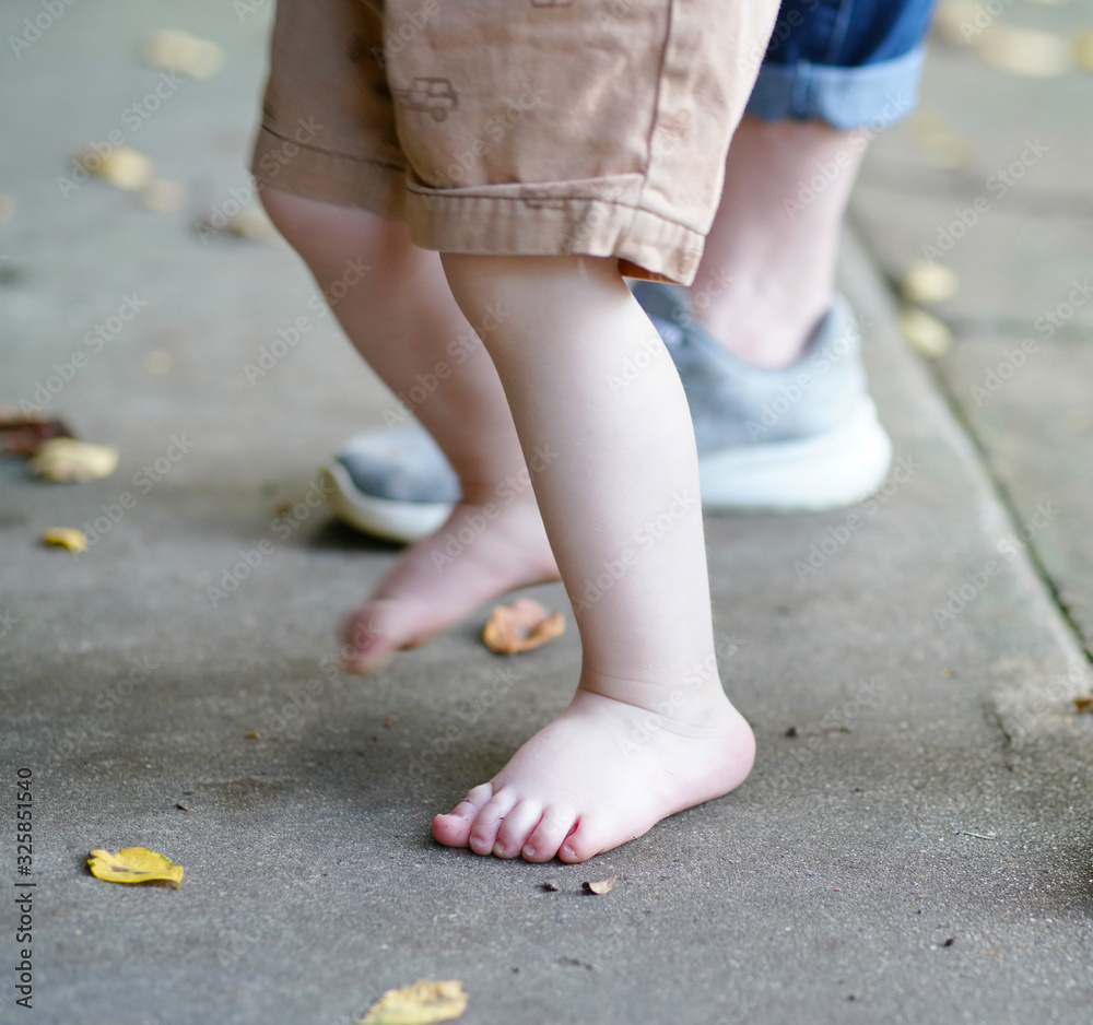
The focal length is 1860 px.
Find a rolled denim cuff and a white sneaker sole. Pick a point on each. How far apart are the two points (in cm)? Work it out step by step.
Rolled denim cuff: at (838, 91), depth ≈ 84.9 cm
White sneaker sole: at (720, 479), depth ≈ 90.9 cm
Difference across the image ≈ 18.2 cm
Depth difference = 90.9 − 84.9 = 6.0 cm
Distance = √(difference across the image² + depth difference²) = √(18.2² + 6.0²) = 19.2 cm
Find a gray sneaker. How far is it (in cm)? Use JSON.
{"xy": [731, 429], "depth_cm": 90.2}
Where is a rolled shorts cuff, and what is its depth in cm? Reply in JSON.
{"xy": [556, 225], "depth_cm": 61.2}
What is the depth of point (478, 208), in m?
0.61
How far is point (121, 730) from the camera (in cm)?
72.0
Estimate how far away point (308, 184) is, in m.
0.70
